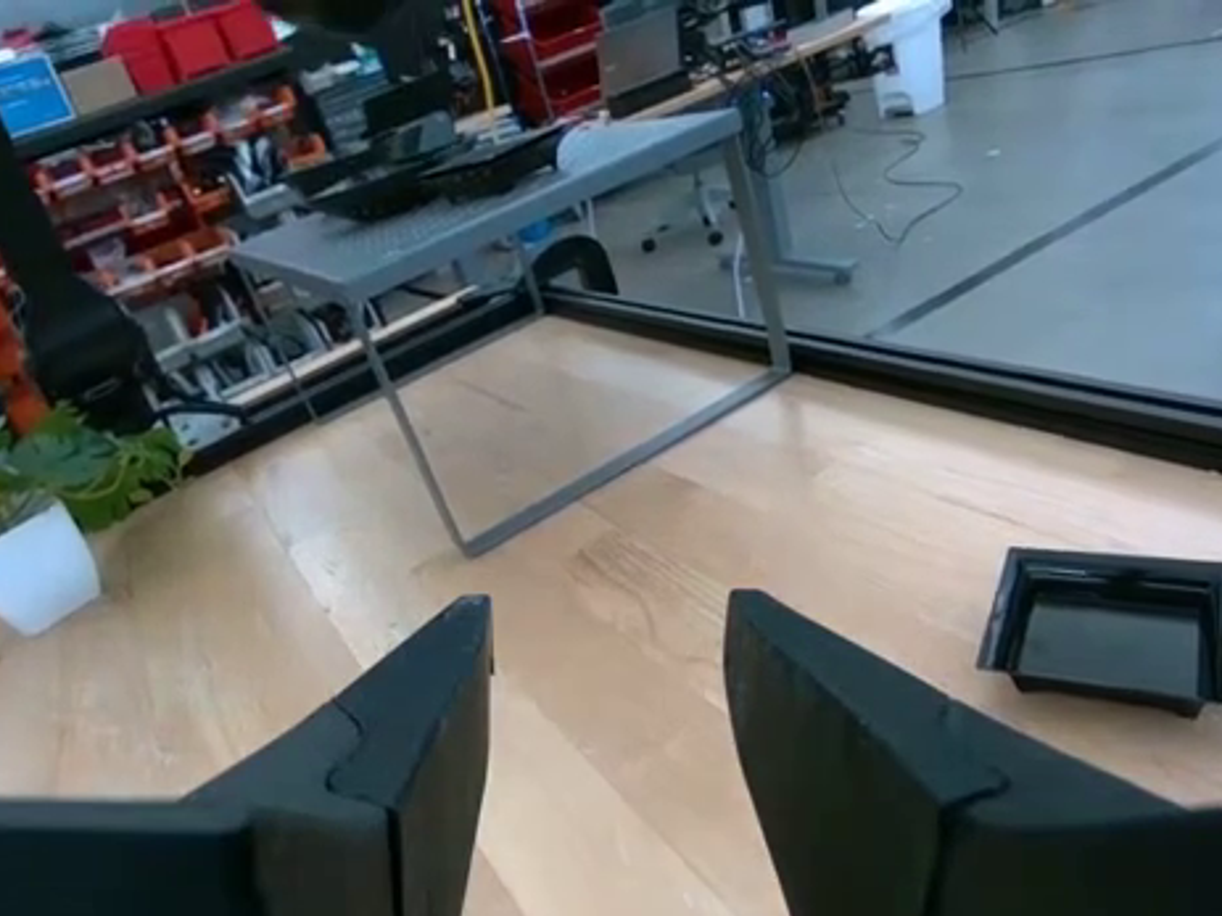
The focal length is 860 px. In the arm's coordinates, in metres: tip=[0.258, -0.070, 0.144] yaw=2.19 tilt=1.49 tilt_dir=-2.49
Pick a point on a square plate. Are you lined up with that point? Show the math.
Square plate: pixel (1117, 629)
Going straight down, the gripper lands: below the picture
Gap right in the picture ≈ 0.134 m
Gap up in the picture ≈ 0.130 m
Picture right, in the arm's axes = (cos(yaw), sin(yaw)) = (cos(2.19), sin(2.19)) = (-0.580, 0.814)
Picture up, in the arm's axes = (-sin(yaw), cos(yaw)) = (-0.814, -0.580)
Move = gap right × picture right + gap up × picture up = 0.134 × (-0.580, 0.814) + 0.130 × (-0.814, -0.580) = (-0.184, 0.034) m
Target = tip + move = (0.258, -0.070) + (-0.184, 0.034) = (0.074, -0.036) m
Length of the move = √((-0.184)² + 0.034²) = 0.187 m
Lined up (within 0.02 m)? 0.187 ≥ 0.02, so no
